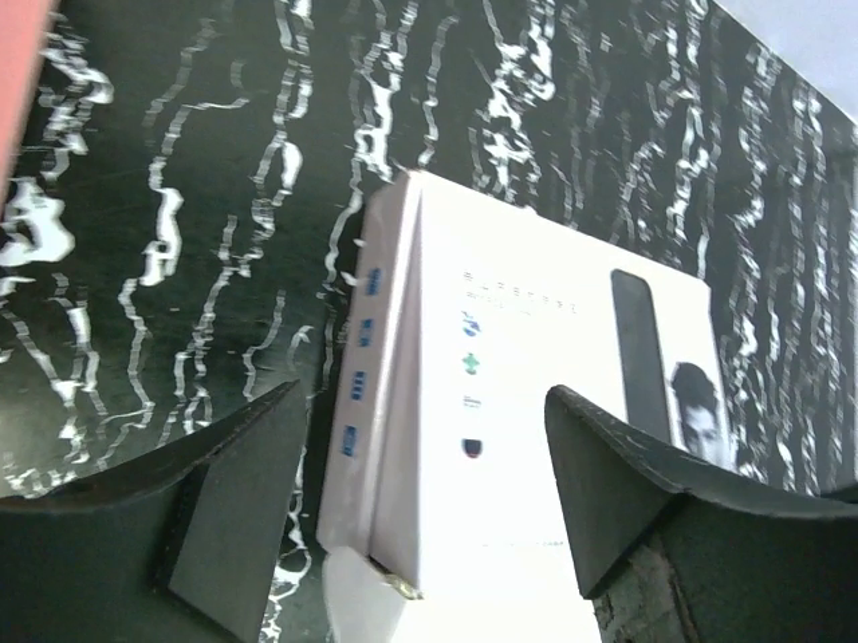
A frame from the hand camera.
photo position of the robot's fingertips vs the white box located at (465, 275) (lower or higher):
lower
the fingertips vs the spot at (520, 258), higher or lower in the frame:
lower
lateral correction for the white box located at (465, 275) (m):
right 0.02
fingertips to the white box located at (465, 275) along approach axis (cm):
12
